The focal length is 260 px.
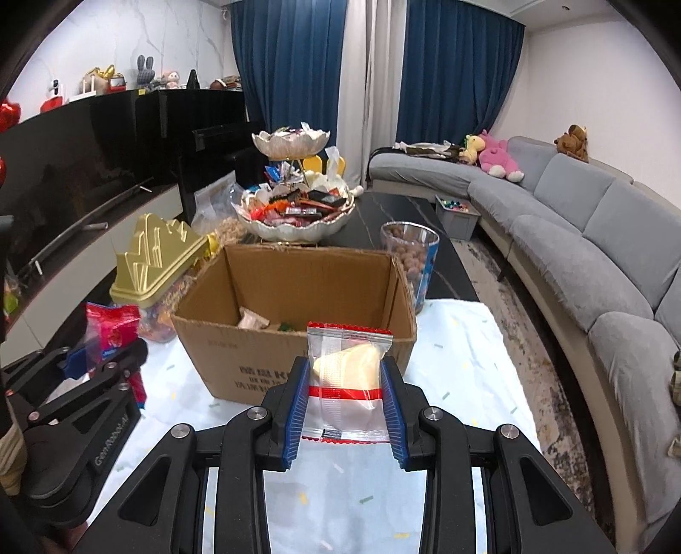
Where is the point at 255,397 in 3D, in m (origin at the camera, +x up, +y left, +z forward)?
(-0.123, 0.105, 0.282)

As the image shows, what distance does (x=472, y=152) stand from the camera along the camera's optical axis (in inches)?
78.14

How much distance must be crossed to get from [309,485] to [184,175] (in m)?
1.867

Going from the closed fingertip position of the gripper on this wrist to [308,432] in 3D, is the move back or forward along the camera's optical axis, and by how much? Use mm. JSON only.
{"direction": "back", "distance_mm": 24}

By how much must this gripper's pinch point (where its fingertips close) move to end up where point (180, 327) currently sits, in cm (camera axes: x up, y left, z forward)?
(0.4, 15.9, 8.6)

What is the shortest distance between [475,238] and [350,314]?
165.6 centimetres

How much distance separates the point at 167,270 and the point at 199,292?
0.512 feet

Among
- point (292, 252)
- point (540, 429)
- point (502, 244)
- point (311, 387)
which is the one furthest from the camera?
point (502, 244)

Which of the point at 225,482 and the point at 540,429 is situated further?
the point at 540,429

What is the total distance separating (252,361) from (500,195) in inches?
62.12

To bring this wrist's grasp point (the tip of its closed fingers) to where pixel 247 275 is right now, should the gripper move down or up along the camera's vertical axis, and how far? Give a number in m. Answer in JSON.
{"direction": "up", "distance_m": 0.061}

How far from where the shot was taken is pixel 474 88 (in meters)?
1.767

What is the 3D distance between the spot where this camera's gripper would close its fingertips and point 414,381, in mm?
249

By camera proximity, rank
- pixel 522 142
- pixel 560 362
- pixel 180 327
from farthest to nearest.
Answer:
1. pixel 522 142
2. pixel 560 362
3. pixel 180 327

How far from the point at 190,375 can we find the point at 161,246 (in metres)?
0.214

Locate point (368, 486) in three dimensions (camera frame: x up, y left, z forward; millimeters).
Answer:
(-210, -27, 229)

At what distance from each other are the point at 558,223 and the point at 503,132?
67.49 inches

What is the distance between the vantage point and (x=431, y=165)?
1.700 metres

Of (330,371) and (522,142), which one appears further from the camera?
(522,142)

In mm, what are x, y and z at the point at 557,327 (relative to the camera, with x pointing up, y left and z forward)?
(-129, -815, 754)

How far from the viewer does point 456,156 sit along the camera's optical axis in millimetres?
1891

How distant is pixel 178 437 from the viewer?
0.183 feet

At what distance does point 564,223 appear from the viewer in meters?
1.100

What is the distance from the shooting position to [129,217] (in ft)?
3.318

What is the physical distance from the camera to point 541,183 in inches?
56.74

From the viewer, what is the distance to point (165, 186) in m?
1.355

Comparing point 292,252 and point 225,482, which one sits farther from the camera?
point 292,252
